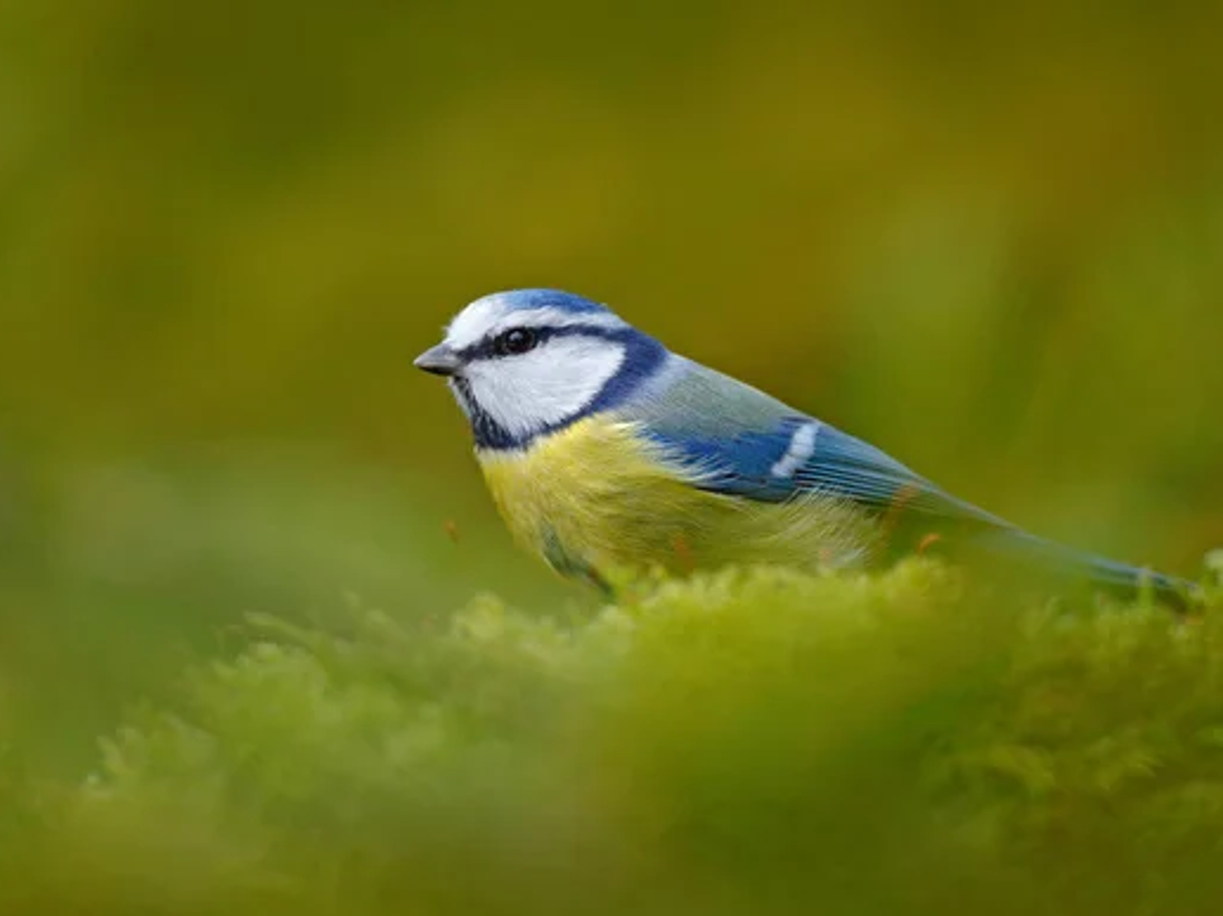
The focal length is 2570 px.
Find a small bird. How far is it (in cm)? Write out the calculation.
Position in the image: (691, 460)
Endpoints: (422, 368), (1181, 602)
Apparent size = √((1181 − 422)² + (602 − 368)²) = 794 px
Real size ≈ 11.2 cm
Distance from the camera = focal length × real size / apparent size = 2570 × 11.2 / 794 = 36.3 cm
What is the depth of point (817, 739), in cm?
18.7
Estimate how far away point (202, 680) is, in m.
0.206
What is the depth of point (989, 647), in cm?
19.1
